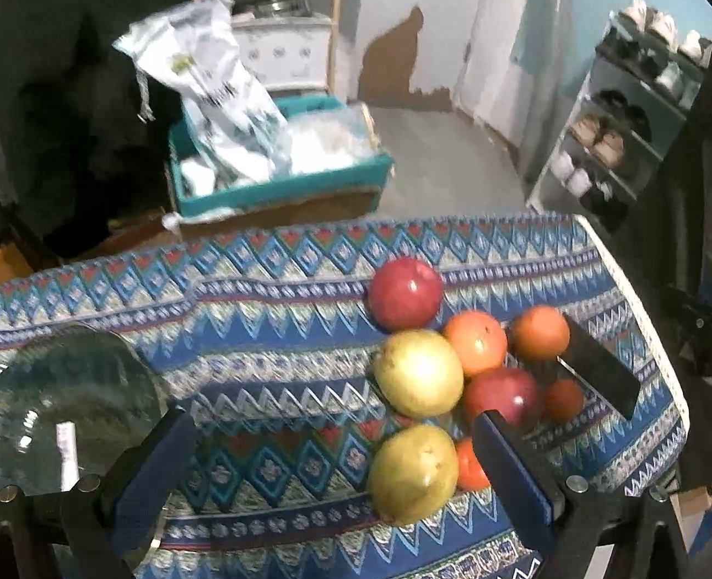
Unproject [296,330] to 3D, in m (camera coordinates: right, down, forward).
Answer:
(-0.053, 0.036, 0.301)

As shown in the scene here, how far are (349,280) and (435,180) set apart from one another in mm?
977

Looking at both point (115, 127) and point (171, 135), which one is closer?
point (115, 127)

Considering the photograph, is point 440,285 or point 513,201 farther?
point 513,201

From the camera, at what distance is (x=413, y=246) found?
0.382 meters

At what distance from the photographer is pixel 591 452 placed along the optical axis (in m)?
0.266

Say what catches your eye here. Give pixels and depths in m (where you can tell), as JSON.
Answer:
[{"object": "dark red apple", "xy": [502, 396], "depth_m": 0.241}, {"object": "yellow pear", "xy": [417, 373], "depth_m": 0.243}, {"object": "shoe rack", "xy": [626, 118]}, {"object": "patterned tablecloth", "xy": [278, 327], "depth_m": 0.295}, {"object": "clear glass bowl", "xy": [69, 411]}]

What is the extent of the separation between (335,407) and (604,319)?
38.8 centimetres

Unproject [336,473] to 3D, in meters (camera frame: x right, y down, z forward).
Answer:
(-0.013, 0.139, 0.230)

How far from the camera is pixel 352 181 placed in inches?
20.92

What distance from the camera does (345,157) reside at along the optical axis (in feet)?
1.766

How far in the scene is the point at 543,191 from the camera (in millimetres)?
1119

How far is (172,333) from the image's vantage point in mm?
284

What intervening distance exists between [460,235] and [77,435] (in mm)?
477

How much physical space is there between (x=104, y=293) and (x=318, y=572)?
33.6cm

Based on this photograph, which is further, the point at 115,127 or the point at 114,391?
the point at 115,127

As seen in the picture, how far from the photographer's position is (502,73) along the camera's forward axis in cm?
133.9

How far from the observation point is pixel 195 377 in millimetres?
247
